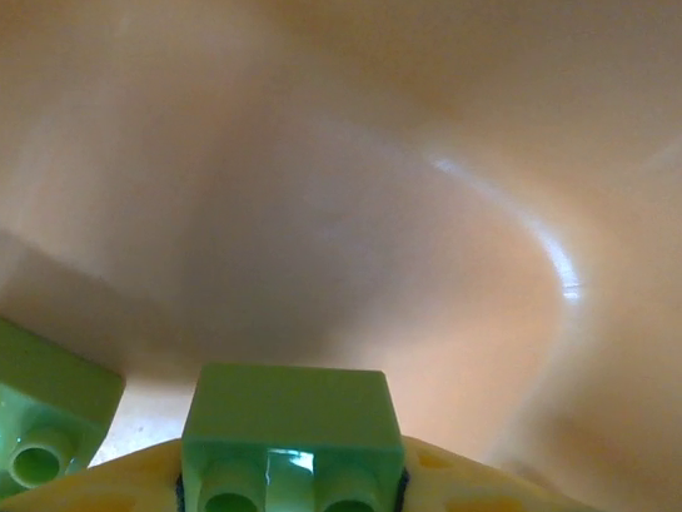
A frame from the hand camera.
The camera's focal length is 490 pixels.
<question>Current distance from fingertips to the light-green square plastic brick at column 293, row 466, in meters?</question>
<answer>0.02 meters</answer>
